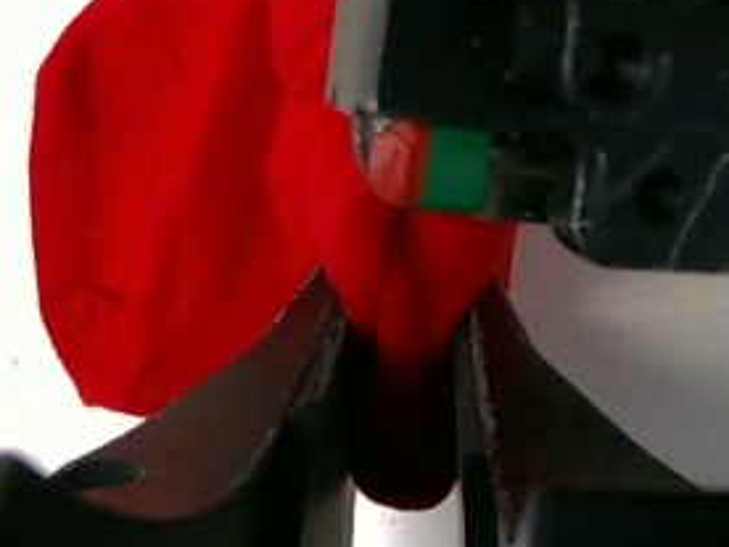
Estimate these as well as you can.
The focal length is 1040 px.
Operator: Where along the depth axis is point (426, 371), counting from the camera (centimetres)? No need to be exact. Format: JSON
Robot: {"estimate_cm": 12}
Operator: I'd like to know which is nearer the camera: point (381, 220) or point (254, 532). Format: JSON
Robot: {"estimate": "point (254, 532)"}
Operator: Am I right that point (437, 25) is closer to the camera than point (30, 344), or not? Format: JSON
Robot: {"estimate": true}
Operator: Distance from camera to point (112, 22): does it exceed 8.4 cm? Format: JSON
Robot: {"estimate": true}
